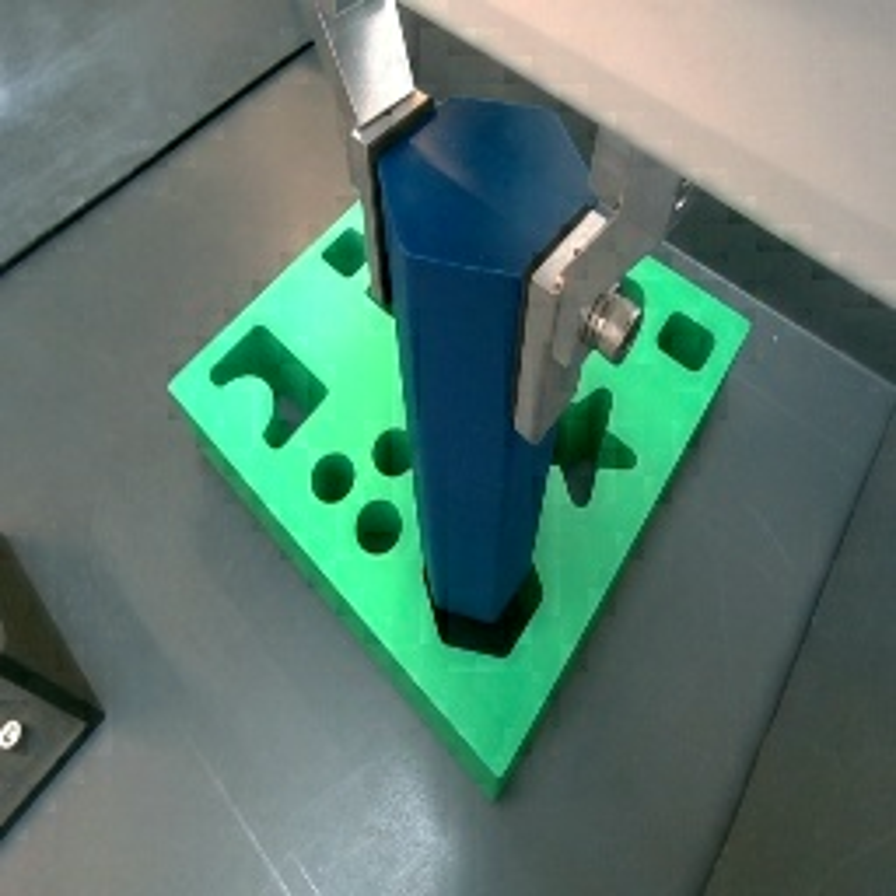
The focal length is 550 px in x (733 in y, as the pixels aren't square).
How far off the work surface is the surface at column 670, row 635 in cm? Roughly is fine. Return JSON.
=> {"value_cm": 0}
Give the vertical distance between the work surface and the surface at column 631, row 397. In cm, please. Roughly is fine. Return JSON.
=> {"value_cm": 5}
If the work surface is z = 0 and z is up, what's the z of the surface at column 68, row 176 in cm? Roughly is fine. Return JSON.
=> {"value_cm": 2}
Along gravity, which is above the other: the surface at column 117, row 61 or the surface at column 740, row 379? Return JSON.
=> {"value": "surface at column 117, row 61"}
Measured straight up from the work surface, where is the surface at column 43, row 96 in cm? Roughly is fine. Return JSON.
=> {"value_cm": 5}
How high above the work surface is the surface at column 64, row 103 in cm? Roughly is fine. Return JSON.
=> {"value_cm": 4}
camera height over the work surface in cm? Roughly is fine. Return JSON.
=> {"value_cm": 28}
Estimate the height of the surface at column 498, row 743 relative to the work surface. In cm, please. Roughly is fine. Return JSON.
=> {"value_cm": 5}
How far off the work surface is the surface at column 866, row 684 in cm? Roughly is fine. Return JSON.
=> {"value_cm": 3}
